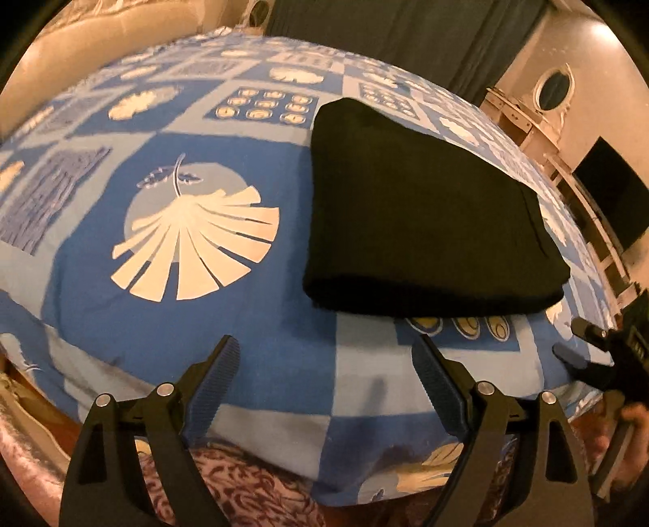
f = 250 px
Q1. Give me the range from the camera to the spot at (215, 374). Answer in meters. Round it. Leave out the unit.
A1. 0.08

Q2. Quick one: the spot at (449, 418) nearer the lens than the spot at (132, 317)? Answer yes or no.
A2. yes

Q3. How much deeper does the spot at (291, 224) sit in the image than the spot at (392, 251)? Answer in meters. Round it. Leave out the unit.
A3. 0.05

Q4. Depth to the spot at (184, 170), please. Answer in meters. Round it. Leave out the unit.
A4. 0.19

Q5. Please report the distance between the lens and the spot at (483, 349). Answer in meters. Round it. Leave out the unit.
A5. 0.17

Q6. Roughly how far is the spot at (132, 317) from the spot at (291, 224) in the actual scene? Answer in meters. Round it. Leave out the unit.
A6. 0.13

